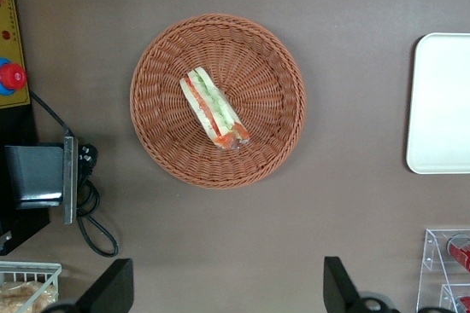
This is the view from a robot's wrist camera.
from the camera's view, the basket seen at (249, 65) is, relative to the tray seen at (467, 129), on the left.
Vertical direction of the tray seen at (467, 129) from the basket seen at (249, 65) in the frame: down
